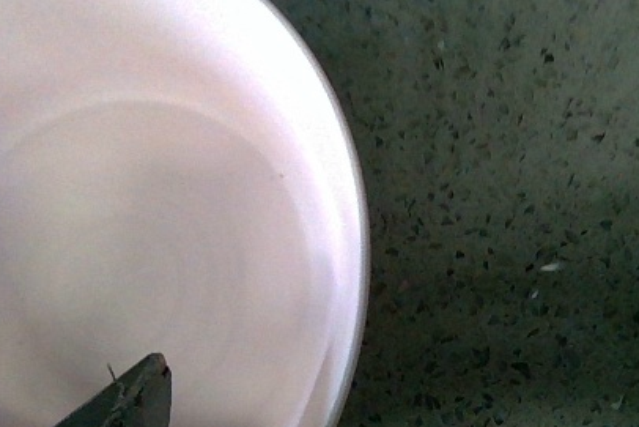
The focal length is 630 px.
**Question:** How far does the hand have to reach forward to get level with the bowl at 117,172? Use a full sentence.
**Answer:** The forward offset of the bowl at 117,172 from the gripper's fingertips along the approach axis is 4.6 centimetres.

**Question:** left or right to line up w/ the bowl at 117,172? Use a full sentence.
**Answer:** Relative to the end effector, the bowl at 117,172 falls on the left.

